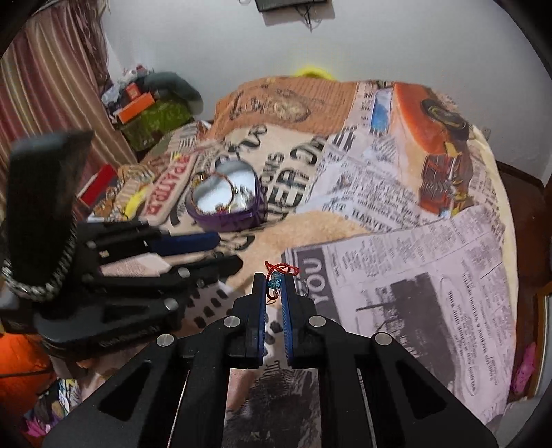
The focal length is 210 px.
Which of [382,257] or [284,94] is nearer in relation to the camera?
[382,257]

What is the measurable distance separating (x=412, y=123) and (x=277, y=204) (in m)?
0.429

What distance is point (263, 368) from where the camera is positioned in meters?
0.123

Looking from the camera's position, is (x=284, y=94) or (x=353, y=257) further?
(x=284, y=94)

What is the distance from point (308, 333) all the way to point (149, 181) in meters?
0.937

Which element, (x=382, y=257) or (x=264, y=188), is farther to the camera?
(x=264, y=188)

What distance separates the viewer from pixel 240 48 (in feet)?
3.307

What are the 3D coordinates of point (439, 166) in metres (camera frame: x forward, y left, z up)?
(0.317, -0.345, 0.125)

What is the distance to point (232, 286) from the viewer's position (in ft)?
0.575

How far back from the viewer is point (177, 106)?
1386mm

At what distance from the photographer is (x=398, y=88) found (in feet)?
1.426

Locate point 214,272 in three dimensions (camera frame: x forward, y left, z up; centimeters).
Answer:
(13.6, 3.6, -2.9)

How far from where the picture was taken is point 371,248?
187 mm

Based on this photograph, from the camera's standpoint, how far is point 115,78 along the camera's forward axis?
1.247 metres

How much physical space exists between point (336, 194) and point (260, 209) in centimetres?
9.0

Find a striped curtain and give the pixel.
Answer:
(41, 96)

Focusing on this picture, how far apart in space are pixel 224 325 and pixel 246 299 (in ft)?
0.069

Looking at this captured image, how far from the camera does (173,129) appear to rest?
141.4 cm
